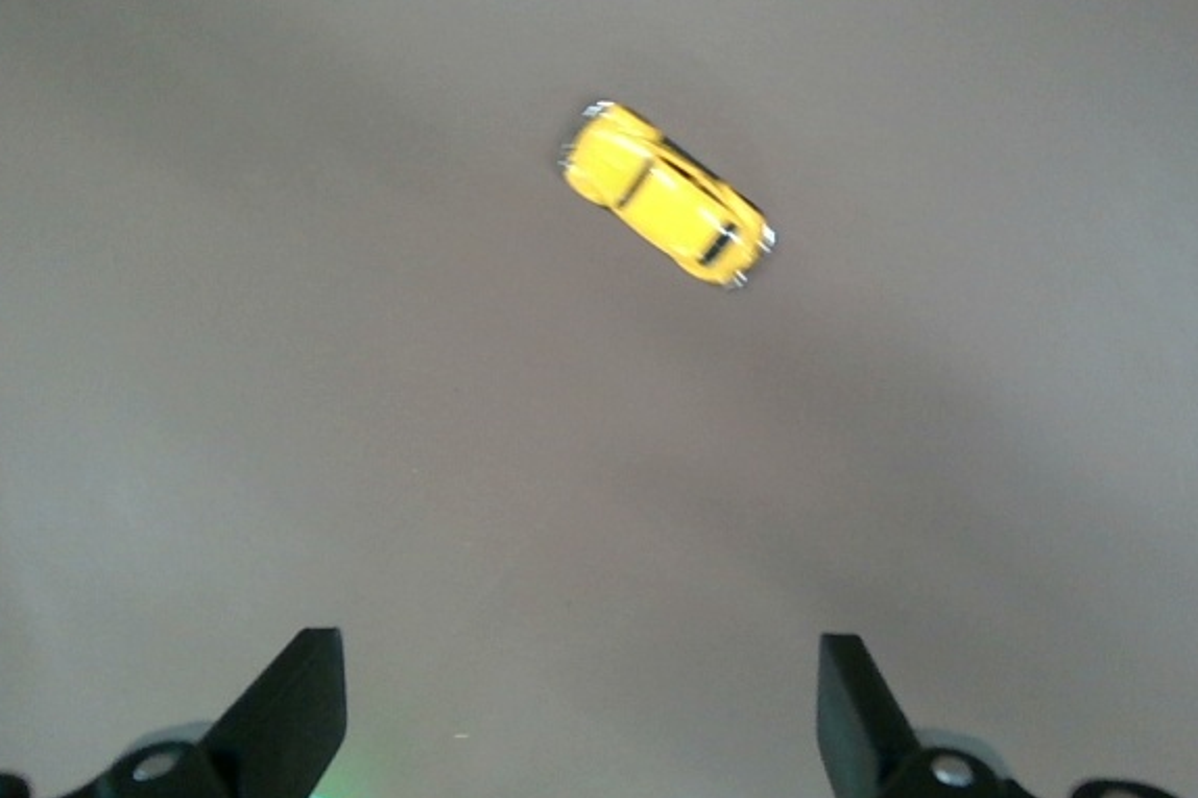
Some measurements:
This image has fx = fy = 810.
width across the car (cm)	4
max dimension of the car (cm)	11
